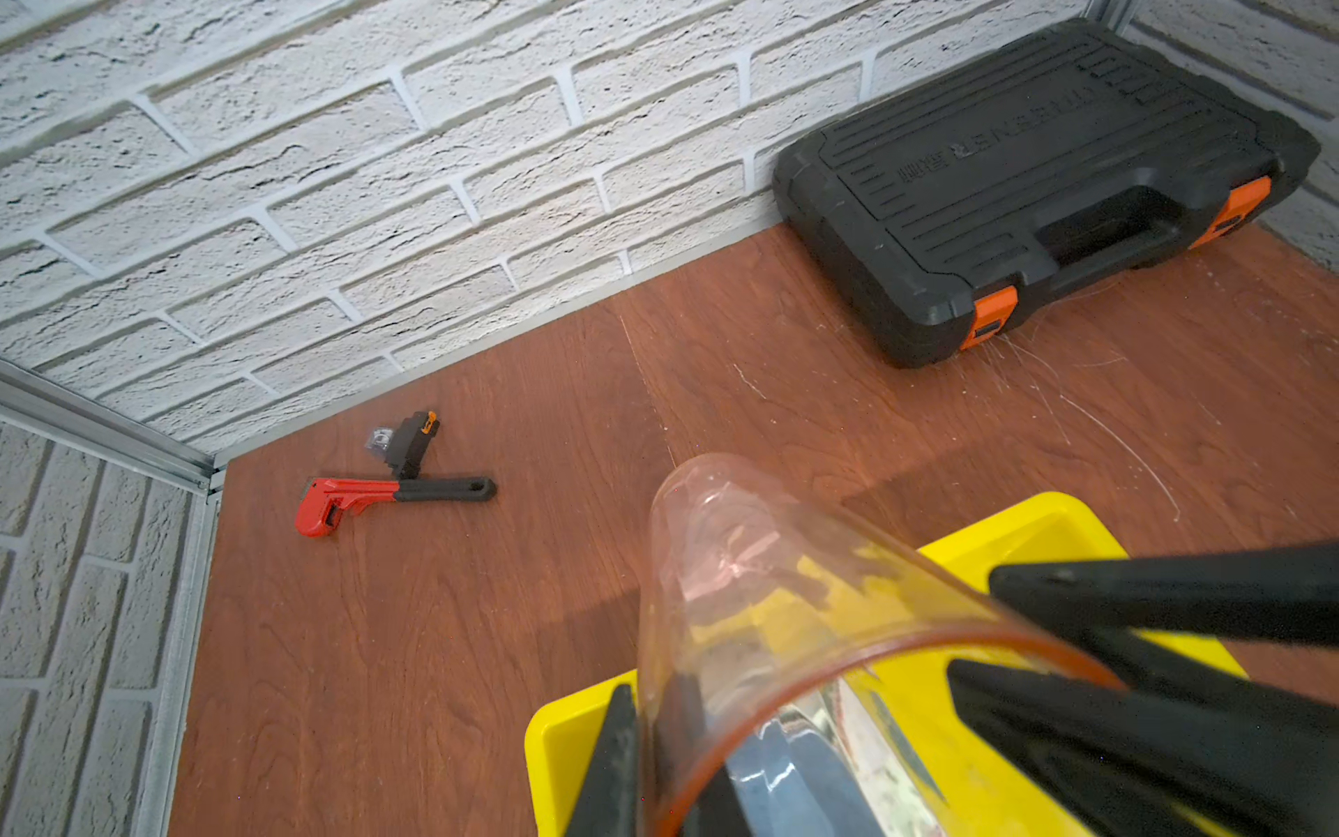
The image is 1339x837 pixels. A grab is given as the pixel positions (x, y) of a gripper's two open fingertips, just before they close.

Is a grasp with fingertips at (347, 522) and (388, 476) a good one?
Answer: Yes

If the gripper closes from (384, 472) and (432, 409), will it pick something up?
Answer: Yes

